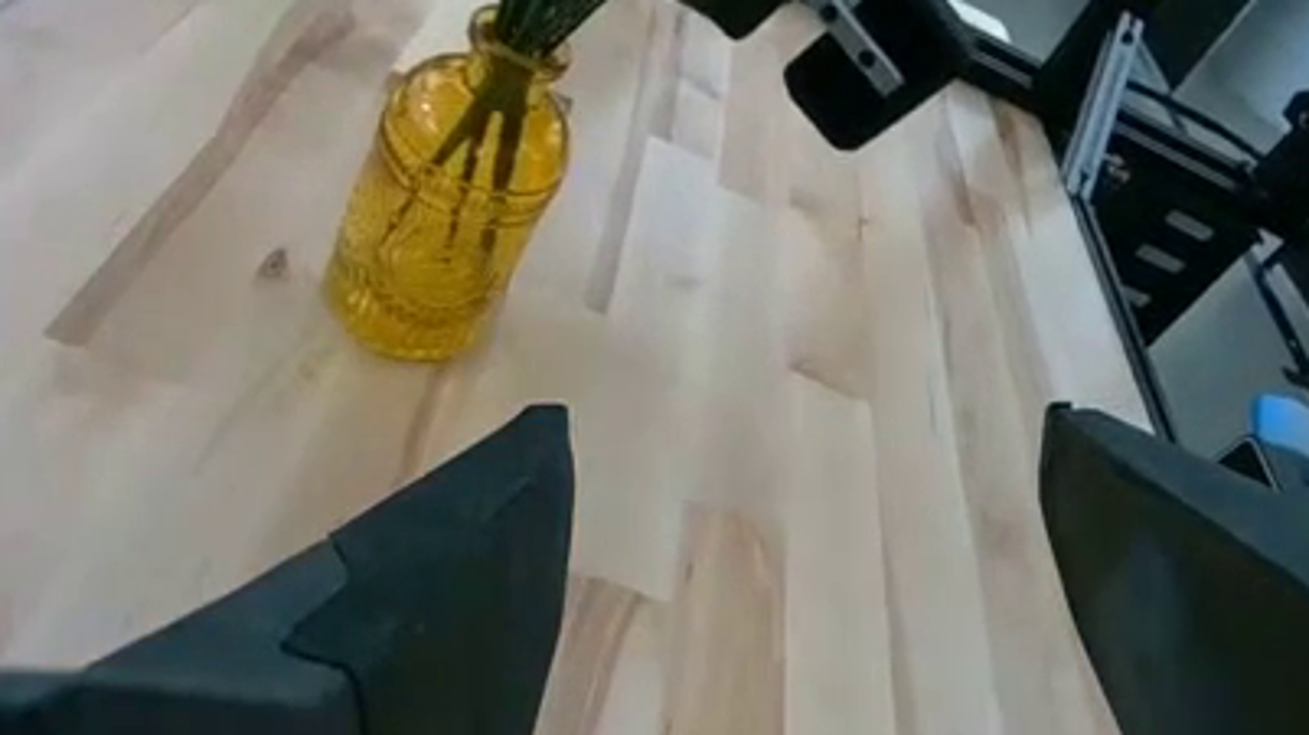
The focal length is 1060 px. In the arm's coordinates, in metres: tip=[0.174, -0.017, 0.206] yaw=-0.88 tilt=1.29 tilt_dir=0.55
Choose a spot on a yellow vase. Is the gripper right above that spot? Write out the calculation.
Yellow vase: pixel (445, 207)
Going straight down, the gripper lands: below the image
Error right in the image ≈ -0.041 m
Error up in the image ≈ 0.204 m
Image right, in the arm's axes = (cos(yaw), sin(yaw)) = (cos(-0.88), sin(-0.88)) = (0.637, -0.771)
Image up, in the arm's axes = (-sin(yaw), cos(yaw)) = (0.771, 0.637)
Move = error right × image right + error up × image up = -0.041 × (0.637, -0.771) + 0.204 × (0.771, 0.637) = (0.131, 0.162) m
New position = tip + move = (0.174, -0.017) + (0.131, 0.162) = (0.305, 0.145) m
Distance to move = √(0.131² + 0.162²) = 0.208 m
Lined up (within 0.02 m)? 0.208 ≥ 0.02, so no
